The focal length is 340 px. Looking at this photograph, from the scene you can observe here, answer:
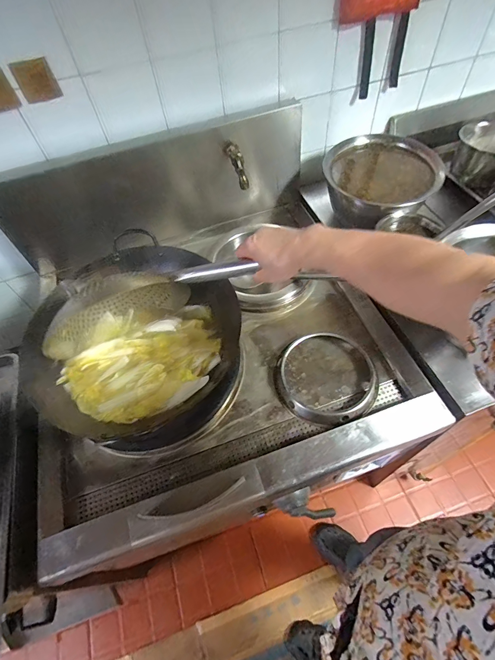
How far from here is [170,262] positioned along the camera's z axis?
31.41 inches

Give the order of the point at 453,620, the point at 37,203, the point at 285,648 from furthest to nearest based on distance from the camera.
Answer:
the point at 285,648 → the point at 37,203 → the point at 453,620

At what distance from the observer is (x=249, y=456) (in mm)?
697

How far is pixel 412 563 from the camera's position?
31.4cm

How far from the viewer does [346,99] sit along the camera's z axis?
0.941m

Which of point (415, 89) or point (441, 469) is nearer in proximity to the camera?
point (415, 89)

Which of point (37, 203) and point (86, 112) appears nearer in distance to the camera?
point (86, 112)

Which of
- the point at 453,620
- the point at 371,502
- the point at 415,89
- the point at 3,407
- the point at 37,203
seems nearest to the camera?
the point at 453,620

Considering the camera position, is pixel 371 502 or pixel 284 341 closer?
pixel 284 341

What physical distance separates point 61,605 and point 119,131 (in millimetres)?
1461

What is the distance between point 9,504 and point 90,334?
0.344 m

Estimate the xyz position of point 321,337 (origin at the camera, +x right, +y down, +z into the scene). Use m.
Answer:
(0.173, 0.018, 0.798)

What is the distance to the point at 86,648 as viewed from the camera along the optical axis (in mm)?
1122

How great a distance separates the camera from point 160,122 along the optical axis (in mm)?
839

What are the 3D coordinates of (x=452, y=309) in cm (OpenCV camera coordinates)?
(22.3, -2.2, 37.2)

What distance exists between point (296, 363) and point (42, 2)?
0.864m

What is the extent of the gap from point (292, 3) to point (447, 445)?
4.859 ft

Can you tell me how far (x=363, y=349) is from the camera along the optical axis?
0.772 metres

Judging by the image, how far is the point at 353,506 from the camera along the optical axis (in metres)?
1.283

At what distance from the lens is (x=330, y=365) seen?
0.784 meters

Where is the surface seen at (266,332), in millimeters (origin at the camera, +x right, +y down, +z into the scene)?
(48, 7, 861)

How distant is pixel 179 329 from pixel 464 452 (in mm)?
1248

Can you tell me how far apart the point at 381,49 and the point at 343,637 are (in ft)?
3.804
